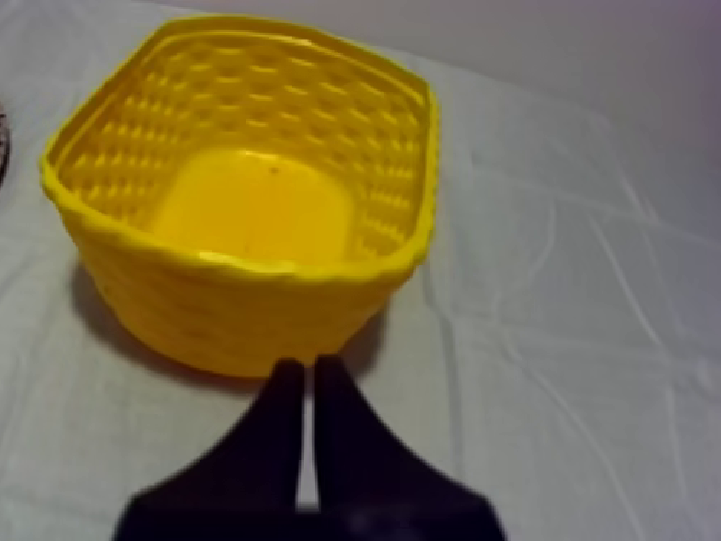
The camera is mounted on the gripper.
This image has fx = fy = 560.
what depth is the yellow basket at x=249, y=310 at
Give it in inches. 9 in
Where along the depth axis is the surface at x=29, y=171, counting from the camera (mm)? 348 mm
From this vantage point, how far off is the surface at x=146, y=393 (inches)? 11 in
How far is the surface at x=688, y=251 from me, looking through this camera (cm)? 51 cm
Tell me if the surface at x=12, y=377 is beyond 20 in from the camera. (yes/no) no
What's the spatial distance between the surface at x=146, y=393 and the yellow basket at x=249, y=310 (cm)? 9 cm
